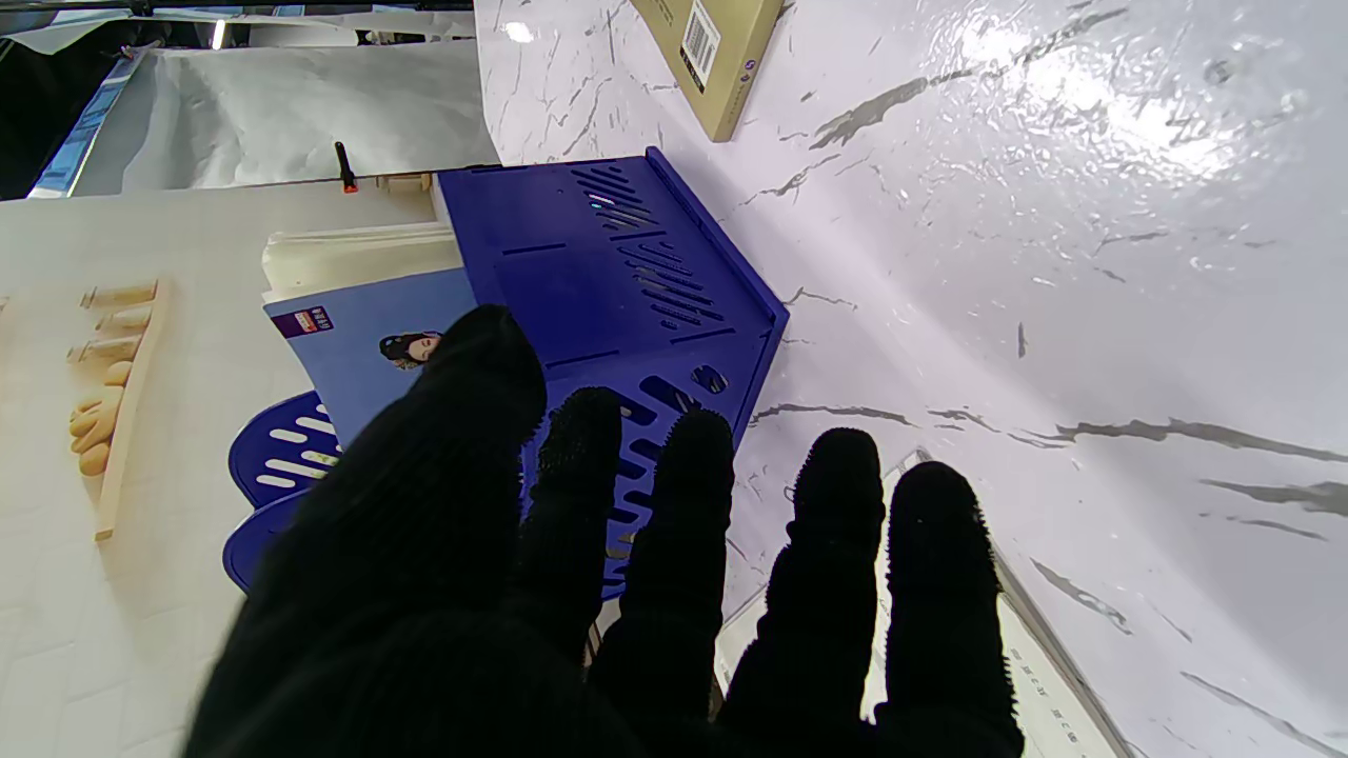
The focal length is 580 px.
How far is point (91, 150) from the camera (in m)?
2.03
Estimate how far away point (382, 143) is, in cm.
208.4
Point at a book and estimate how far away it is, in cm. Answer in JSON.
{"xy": [367, 298], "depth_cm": 27.6}
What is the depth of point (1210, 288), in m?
0.12
